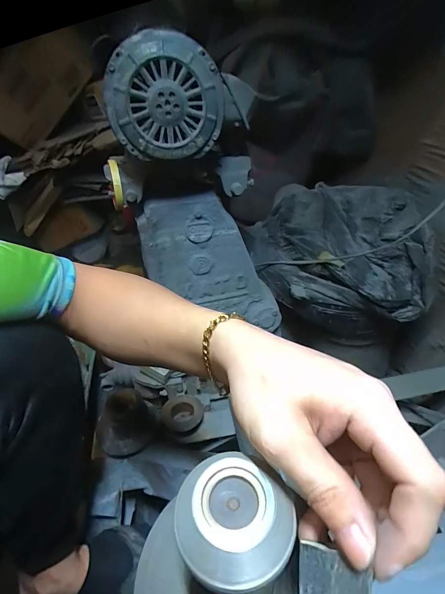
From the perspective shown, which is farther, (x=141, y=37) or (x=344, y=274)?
(x=344, y=274)

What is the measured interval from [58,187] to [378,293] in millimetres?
989

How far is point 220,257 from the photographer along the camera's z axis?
25.62 inches

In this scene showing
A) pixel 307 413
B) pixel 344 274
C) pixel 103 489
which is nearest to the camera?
pixel 307 413

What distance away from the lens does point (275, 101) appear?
895 millimetres

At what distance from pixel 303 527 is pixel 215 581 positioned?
51 millimetres

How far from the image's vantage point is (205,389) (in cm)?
80.4

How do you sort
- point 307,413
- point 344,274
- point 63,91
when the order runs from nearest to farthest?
point 307,413 < point 344,274 < point 63,91

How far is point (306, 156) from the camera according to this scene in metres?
1.068

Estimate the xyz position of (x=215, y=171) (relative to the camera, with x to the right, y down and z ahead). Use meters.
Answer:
(-0.013, -0.223, 0.564)

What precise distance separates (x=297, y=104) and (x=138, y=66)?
63.5cm

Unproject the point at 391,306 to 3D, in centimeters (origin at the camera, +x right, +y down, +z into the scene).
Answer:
(36.0, 2.0, 67.6)

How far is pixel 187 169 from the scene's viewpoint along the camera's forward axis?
586mm

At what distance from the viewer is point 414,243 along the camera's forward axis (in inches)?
31.55

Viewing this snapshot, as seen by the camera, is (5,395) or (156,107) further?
(156,107)

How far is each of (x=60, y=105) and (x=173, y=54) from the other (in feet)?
1.948

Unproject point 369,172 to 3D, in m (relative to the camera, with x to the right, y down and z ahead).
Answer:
(0.501, -0.423, 1.084)

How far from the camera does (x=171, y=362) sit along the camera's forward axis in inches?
10.11

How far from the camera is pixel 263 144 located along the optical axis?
1019 mm

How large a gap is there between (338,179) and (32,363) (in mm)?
1124

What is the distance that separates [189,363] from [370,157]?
113.1cm

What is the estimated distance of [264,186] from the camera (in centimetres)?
113.8

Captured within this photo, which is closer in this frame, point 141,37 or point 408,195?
point 141,37
